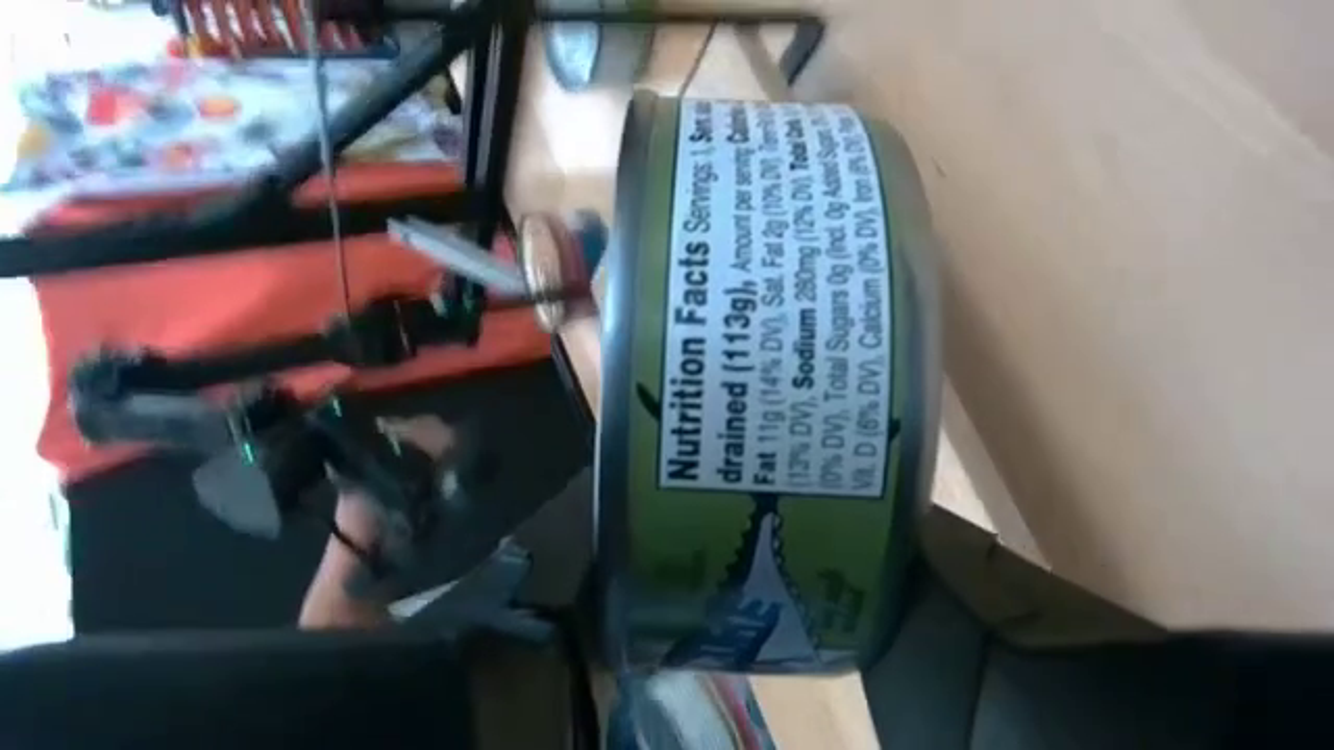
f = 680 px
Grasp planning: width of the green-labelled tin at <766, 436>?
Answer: about 3.6 centimetres
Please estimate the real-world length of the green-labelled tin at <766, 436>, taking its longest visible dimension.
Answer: about 7.1 centimetres
